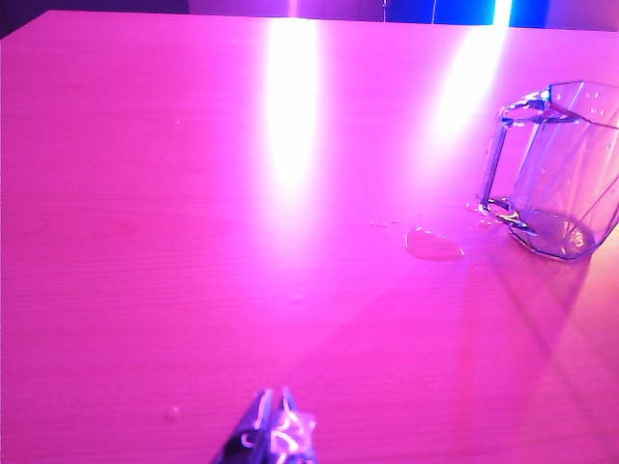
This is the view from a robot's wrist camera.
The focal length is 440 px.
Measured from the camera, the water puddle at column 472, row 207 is 35.8 centimetres away.
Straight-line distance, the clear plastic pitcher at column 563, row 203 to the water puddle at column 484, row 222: 6.5 centimetres.
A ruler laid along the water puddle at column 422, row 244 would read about 4.2 centimetres.
